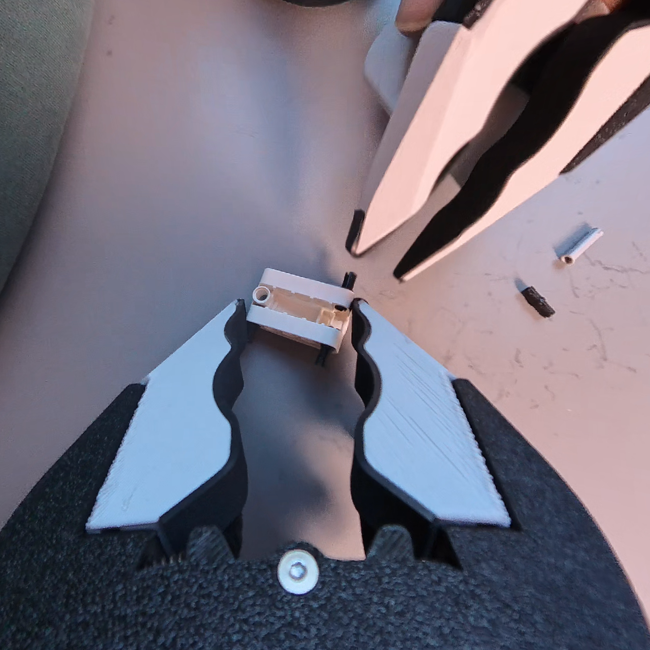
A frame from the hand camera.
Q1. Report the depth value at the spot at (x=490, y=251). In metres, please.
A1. 0.177

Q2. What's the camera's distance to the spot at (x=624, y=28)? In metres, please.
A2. 0.109

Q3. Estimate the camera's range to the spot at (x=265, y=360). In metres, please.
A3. 0.151

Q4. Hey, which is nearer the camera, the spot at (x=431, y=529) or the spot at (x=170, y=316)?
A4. spot at (x=431, y=529)

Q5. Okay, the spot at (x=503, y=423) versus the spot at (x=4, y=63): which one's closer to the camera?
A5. spot at (x=503, y=423)

